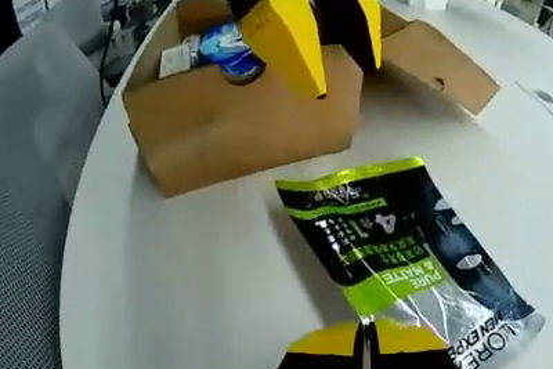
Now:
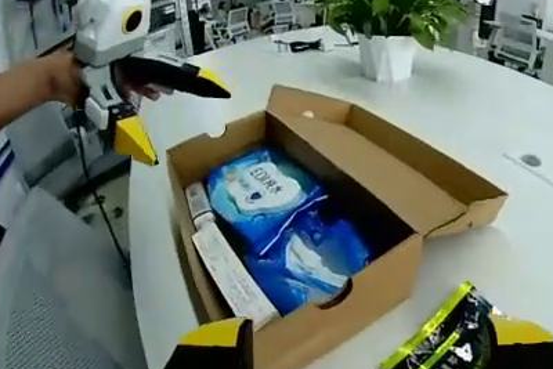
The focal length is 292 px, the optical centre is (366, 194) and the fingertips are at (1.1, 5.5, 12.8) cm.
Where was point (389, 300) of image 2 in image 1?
[315, 130]
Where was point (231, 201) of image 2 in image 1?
[217, 44]
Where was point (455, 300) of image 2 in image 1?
[396, 167]
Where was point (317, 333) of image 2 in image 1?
[217, 122]
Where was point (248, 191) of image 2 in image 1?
[234, 38]
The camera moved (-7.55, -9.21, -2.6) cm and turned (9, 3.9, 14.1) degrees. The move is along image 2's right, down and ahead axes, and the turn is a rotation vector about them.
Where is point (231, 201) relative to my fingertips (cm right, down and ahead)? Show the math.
Same point in image 1: (217, 44)
Lens distortion: too large to triangulate
Depth ≈ 31.7 cm
Right of the camera ≈ -15.8 cm
Down from the camera ≈ 0.8 cm
Offset = (right, down, depth) − fingertips = (-15.8, 0.8, 31.7) − (1.1, 5.5, 12.8) = (-16.9, -4.7, 18.9) cm
Between the fingers? no
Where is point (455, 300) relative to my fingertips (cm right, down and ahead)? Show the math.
Same point in image 1: (396, 167)
Lens distortion: too large to triangulate
Depth ≈ 25.6 cm
Right of the camera ≈ 8.5 cm
Down from the camera ≈ 10.1 cm
Offset = (right, down, depth) − fingertips = (8.5, 10.1, 25.6) − (1.1, 5.5, 12.8) = (7.4, 4.6, 12.8) cm
Between the fingers? no
